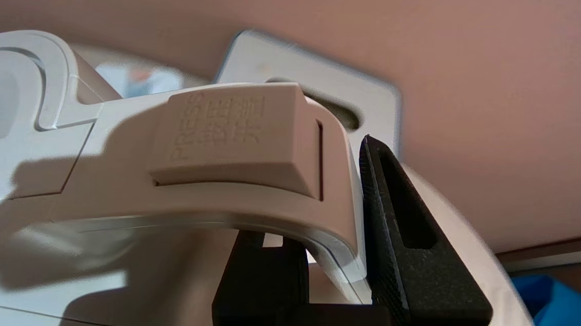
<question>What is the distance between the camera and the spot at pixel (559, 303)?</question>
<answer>54.2 cm</answer>
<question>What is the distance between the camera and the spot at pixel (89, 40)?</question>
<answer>28.8 cm</answer>
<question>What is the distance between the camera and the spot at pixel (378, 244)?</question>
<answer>8.6 cm</answer>
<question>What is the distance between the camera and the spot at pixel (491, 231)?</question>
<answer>60.5 cm</answer>
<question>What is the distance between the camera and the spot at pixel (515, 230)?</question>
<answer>58.2 cm</answer>
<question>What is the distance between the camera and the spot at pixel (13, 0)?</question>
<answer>26.2 cm</answer>
